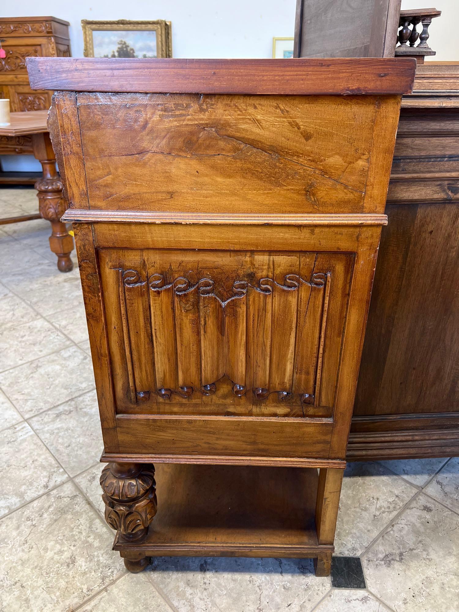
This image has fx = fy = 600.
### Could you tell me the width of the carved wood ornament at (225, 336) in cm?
33.6 centimeters

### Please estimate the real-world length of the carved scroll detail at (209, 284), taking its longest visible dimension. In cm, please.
32.0 centimeters

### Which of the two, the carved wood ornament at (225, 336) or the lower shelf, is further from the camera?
The lower shelf

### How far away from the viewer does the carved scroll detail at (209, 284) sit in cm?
96.1 centimeters

